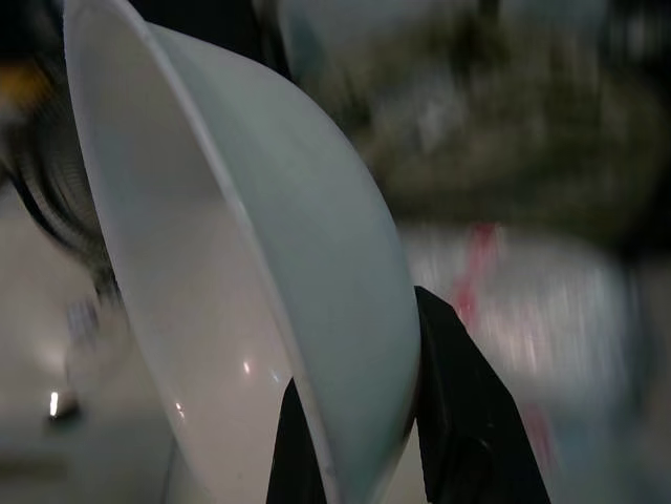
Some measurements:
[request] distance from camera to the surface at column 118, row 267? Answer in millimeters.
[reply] ~187 mm
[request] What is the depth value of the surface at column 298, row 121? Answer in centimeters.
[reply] ~7.7 cm
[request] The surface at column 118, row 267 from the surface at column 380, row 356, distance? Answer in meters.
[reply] ~0.158 m
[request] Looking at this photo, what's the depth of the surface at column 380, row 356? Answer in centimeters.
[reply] ~6.5 cm
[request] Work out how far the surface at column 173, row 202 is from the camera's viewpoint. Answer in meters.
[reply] ~0.180 m
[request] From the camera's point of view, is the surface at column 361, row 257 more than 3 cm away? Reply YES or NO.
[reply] YES
